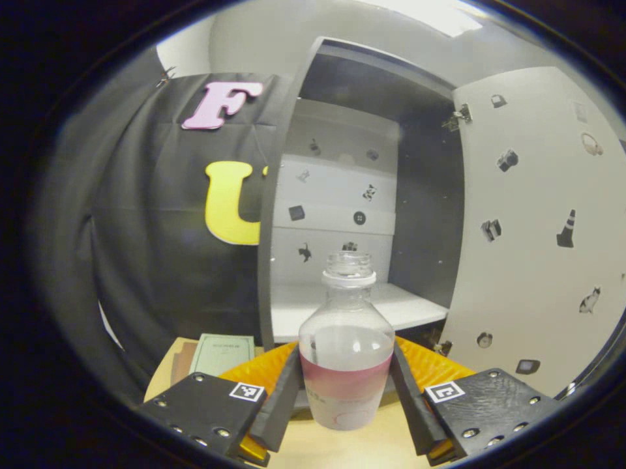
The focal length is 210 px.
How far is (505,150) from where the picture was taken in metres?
0.209

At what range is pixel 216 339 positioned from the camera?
0.504 meters

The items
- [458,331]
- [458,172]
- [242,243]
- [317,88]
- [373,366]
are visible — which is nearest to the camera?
[373,366]

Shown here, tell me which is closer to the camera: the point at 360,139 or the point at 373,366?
the point at 373,366

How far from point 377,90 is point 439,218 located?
16.01 inches

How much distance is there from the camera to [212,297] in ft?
2.001

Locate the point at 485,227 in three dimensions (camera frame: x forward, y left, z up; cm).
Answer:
(26.5, -29.0, 1.7)

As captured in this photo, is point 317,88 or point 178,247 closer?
point 317,88

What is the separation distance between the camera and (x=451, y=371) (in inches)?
2.63

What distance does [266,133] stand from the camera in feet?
2.323

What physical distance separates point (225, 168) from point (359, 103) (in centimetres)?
49.3

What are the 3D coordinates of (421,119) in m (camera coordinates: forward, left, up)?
(0.452, -0.293, 0.383)

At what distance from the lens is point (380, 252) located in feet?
1.851

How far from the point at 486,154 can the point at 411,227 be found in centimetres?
28.7

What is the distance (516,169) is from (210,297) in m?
0.858

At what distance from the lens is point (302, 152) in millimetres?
527

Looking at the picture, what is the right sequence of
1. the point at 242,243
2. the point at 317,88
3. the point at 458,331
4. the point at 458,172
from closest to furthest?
the point at 458,331 → the point at 458,172 → the point at 317,88 → the point at 242,243

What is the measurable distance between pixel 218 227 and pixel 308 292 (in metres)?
0.376

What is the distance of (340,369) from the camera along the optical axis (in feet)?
0.293

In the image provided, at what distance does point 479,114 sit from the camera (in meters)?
0.246

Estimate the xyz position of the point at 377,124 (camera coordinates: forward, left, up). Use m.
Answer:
(0.565, -0.192, 0.408)

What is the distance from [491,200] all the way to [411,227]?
0.252 metres

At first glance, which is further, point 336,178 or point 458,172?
point 336,178
